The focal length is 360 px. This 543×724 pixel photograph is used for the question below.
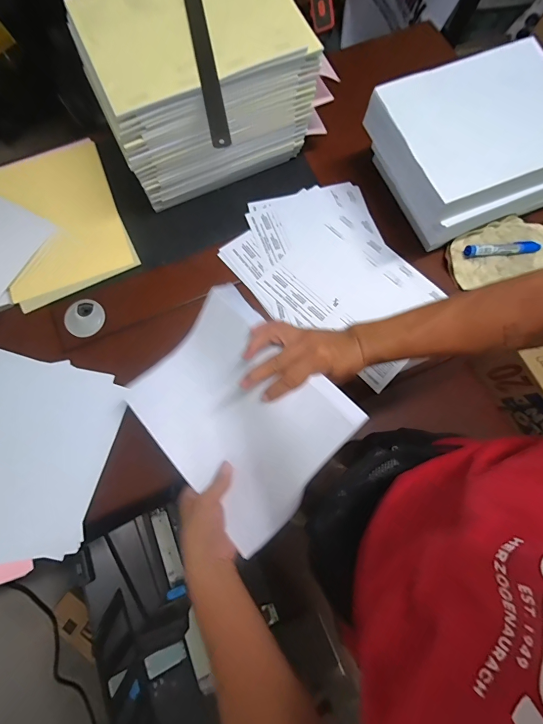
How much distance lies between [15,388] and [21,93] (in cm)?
147.3

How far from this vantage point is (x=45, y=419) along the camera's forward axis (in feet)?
1.802

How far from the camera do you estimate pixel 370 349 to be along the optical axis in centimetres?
42.5

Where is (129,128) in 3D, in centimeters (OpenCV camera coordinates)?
(-19.6, -32.2, 46.3)

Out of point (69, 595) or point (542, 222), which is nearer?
point (542, 222)

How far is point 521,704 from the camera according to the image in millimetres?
190

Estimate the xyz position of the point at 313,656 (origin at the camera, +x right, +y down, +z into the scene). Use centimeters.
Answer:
(8.6, 63.2, 80.1)

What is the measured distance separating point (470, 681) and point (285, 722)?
0.183 m

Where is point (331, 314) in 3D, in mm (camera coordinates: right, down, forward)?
(101, -84, 620)

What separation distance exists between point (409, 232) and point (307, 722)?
699 mm

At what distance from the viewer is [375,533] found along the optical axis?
0.352 m

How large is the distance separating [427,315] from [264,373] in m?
0.194

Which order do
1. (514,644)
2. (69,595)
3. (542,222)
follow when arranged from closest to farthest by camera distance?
1. (514,644)
2. (542,222)
3. (69,595)

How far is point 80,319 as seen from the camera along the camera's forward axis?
58.8cm

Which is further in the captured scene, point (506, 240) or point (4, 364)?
point (506, 240)

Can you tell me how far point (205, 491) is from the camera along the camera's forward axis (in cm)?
43.6

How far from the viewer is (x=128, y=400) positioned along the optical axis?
50.0 centimetres

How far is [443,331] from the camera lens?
15.62 inches

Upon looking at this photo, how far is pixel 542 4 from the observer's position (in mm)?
1398

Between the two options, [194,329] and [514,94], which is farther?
[514,94]

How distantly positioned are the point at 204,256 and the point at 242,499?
16.27 inches

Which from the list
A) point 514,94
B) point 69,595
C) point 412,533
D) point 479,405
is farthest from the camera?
point 479,405

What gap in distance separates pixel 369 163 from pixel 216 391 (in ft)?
1.702
